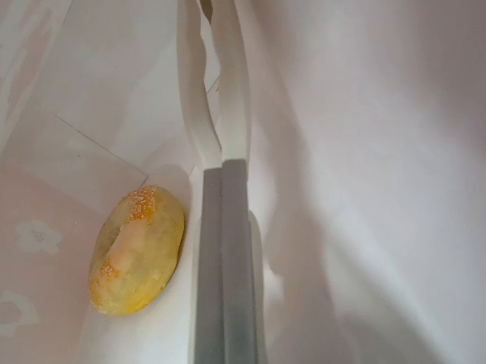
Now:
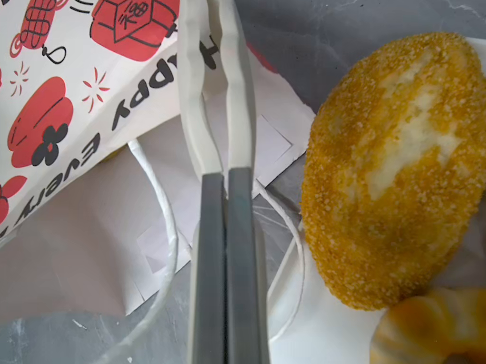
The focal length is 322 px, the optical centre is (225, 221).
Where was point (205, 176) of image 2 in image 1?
moved
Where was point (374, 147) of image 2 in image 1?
out of view
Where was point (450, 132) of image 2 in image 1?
out of view
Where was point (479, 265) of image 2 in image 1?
out of view
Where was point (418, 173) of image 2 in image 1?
out of view
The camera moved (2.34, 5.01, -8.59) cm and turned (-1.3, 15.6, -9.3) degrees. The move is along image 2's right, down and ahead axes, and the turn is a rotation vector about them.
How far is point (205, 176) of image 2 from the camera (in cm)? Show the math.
In image 1: it moved, so can't triangulate
Estimated depth ≈ 9.4 cm
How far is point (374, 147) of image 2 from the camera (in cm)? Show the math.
In image 1: out of view, so can't triangulate
Estimated depth ≈ 16.8 cm
